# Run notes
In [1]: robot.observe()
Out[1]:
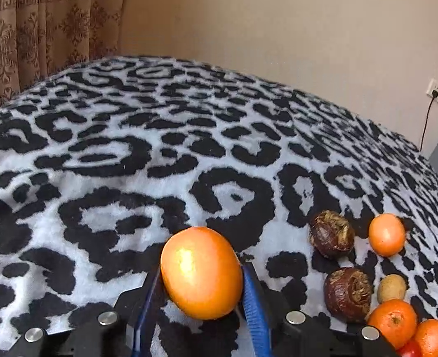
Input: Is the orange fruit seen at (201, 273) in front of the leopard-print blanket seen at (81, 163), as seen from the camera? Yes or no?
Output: yes
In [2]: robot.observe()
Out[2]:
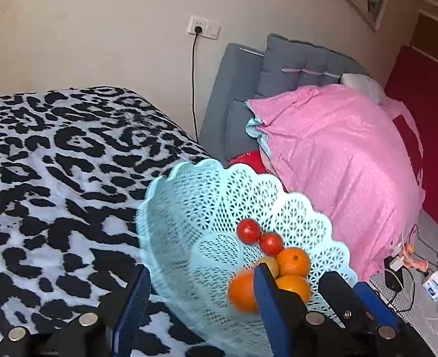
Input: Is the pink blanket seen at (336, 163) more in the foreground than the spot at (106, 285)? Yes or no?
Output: no
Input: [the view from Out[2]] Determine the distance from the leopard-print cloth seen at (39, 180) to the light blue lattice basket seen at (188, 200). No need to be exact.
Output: approx. 7 in
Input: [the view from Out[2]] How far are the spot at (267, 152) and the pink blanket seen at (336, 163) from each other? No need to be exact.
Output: approx. 14 in
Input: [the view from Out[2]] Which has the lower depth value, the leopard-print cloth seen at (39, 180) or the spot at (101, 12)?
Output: the leopard-print cloth seen at (39, 180)
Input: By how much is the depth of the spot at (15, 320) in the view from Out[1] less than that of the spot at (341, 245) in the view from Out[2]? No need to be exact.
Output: 6 in
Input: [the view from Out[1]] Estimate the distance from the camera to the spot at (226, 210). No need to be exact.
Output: approx. 7 in
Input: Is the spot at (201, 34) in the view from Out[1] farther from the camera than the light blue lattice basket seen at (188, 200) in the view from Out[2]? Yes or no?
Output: yes
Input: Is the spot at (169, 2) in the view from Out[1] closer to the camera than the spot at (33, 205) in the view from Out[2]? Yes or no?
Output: no
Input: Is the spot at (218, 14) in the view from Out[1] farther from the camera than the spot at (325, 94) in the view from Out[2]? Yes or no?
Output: no
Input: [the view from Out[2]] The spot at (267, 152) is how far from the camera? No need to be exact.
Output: approx. 47 in
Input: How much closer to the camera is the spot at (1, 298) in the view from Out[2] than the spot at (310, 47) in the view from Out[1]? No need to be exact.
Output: 31 in
